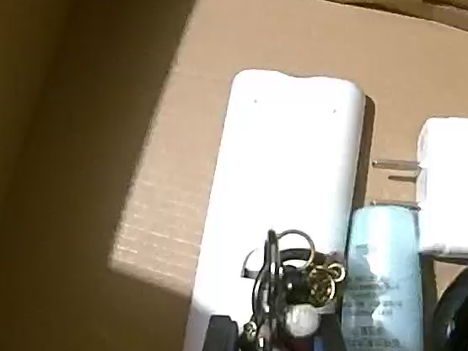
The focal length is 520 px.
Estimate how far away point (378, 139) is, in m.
0.179
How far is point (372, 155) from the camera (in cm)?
17.8
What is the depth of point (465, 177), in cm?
14.9
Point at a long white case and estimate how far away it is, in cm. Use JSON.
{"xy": [283, 161], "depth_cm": 16.4}
